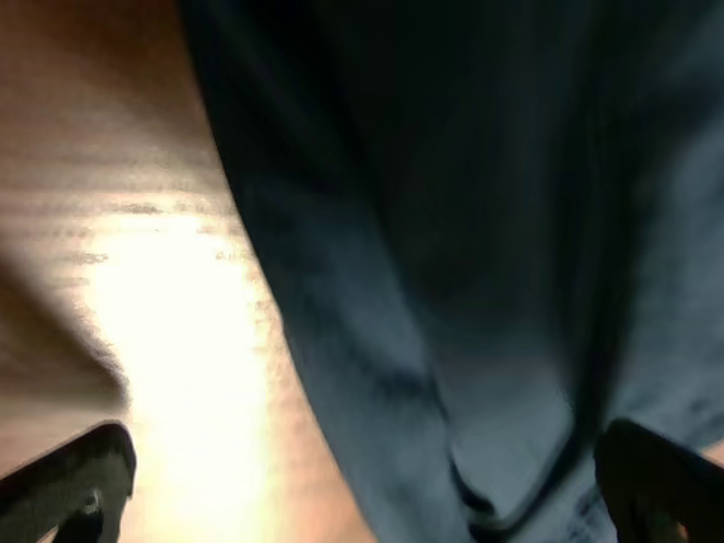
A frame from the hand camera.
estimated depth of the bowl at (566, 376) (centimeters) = Not in frame.
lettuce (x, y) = Can't see any lettuce.
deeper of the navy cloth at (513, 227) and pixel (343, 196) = navy cloth at (513, 227)
